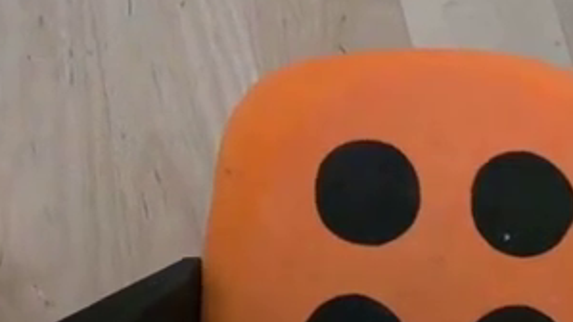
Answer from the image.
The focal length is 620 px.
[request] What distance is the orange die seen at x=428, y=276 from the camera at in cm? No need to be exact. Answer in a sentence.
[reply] The orange die seen at x=428, y=276 sits about 9 centimeters away.
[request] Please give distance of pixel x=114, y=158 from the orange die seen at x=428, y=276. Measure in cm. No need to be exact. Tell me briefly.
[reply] About 12 centimeters apart.
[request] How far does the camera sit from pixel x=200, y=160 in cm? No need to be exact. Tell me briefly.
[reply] Around 19 centimeters.
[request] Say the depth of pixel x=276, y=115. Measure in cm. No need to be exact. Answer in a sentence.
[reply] It's roughly 10 centimeters from the lens.
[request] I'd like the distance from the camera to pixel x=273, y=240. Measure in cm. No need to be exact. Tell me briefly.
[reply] 10 centimeters or so.
